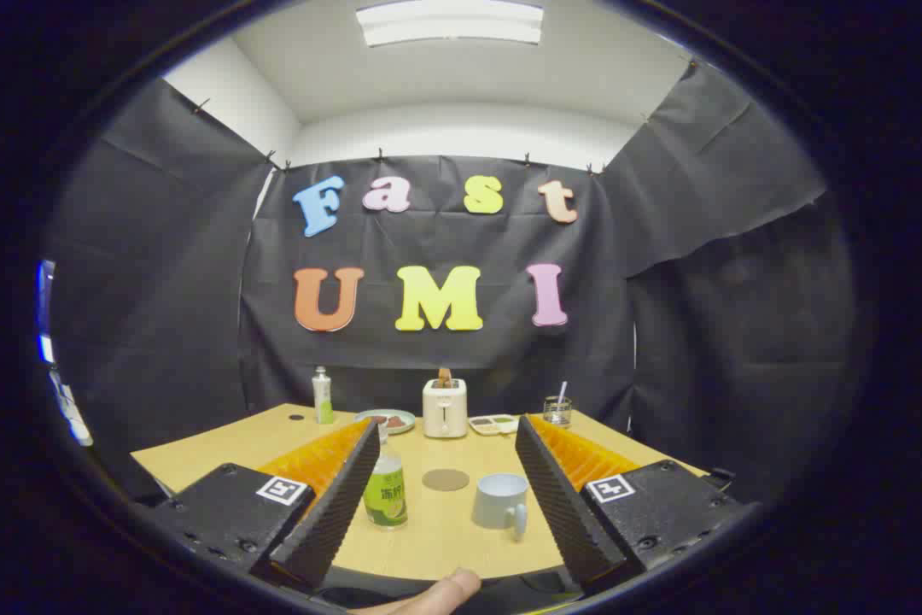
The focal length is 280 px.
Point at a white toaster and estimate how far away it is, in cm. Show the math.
Location: (444, 407)
Edge pixels: (422, 409), (466, 407)
Apparent size = √((466 - 422)² + (409 - 407)²) = 44 px
Real size ≈ 11.8 cm
Distance = focal length · real size / apparent size = 280 · 11.8 / 44 = 75.1 cm
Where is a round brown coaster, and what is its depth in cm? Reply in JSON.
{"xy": [445, 479], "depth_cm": 44.7}
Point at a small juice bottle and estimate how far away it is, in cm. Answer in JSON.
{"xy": [386, 489], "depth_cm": 27.0}
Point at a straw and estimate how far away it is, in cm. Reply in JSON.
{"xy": [563, 389], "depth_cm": 81.5}
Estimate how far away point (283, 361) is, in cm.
96.3
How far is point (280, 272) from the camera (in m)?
1.030
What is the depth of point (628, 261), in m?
1.067
